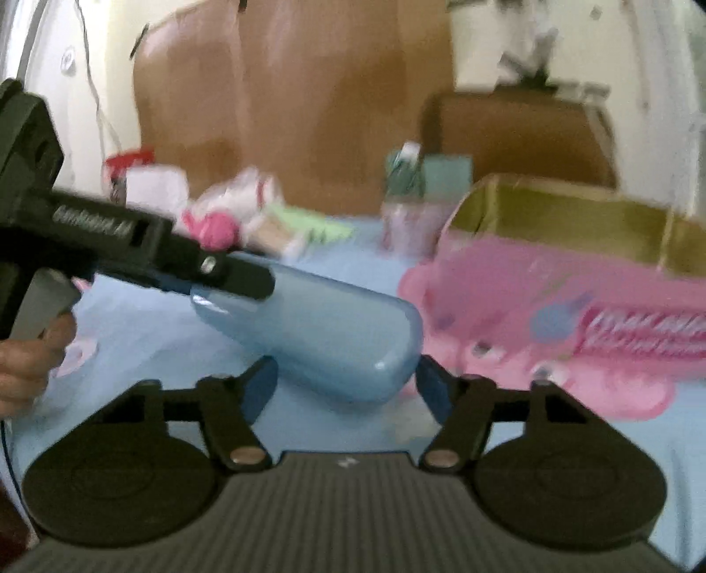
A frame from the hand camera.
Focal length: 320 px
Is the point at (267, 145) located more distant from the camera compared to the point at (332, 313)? Yes
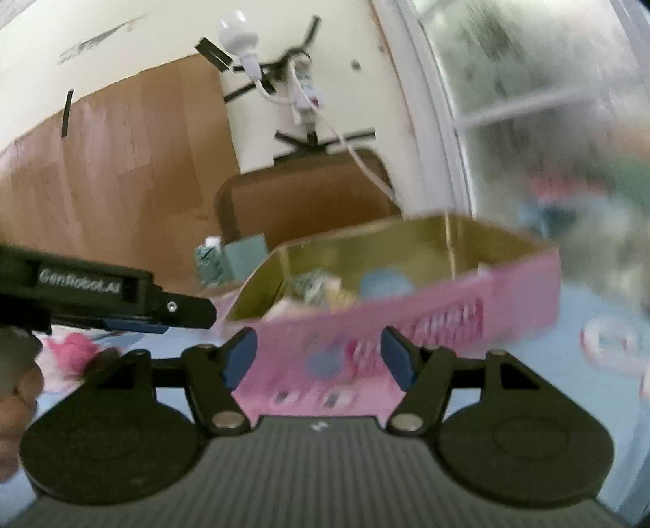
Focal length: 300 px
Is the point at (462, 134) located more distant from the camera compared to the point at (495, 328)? Yes
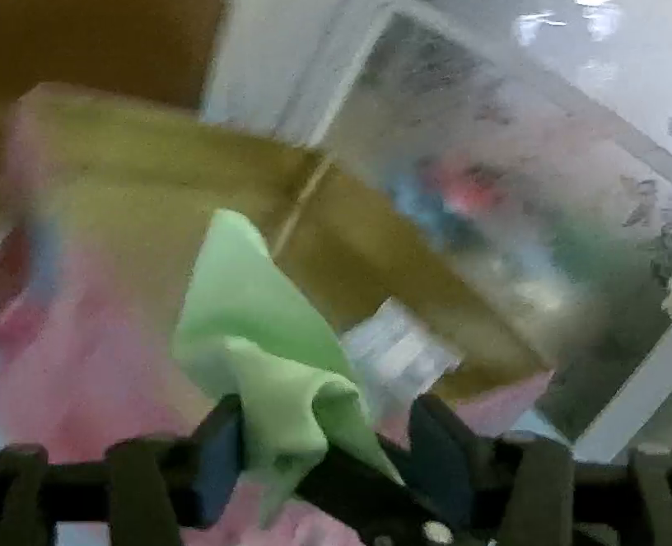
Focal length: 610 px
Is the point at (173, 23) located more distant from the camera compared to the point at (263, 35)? No
